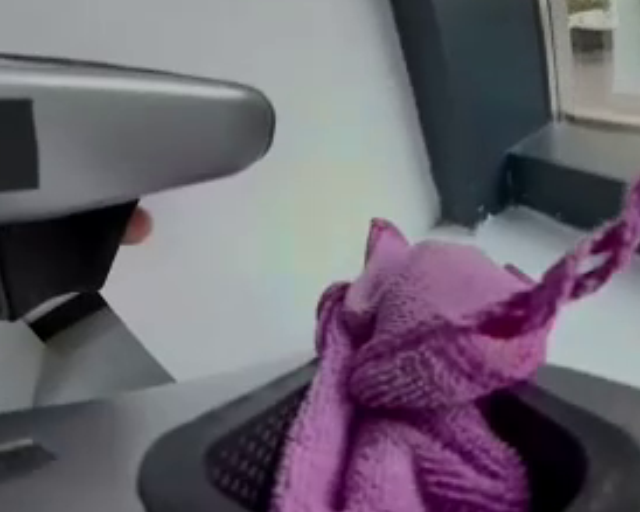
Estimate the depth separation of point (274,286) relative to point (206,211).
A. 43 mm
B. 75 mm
A
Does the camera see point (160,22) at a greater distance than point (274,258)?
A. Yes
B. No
B
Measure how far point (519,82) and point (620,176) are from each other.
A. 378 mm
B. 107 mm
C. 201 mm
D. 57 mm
B
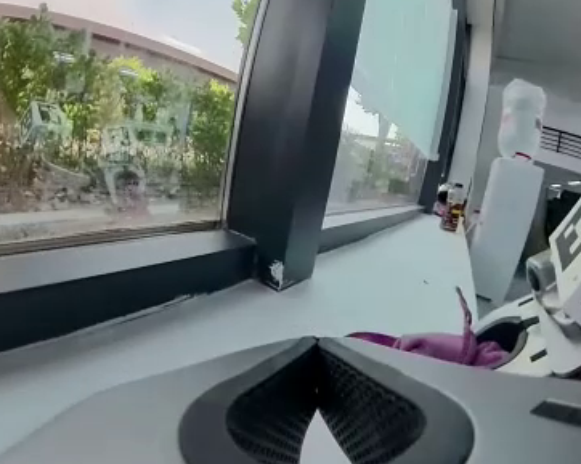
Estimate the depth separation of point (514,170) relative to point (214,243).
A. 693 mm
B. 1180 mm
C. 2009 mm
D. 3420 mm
A
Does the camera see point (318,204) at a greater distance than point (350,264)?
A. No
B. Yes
A
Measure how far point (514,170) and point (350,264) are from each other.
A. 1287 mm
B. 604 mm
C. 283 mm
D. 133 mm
A
